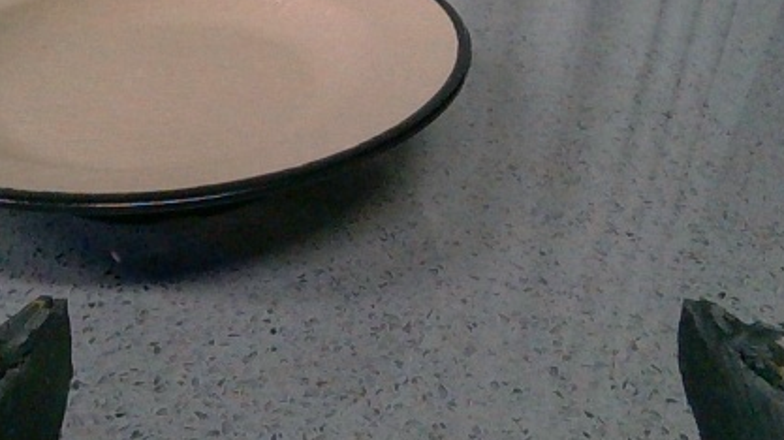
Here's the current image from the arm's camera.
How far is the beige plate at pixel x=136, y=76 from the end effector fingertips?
~0.218m
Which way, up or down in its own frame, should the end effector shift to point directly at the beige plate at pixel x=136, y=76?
down
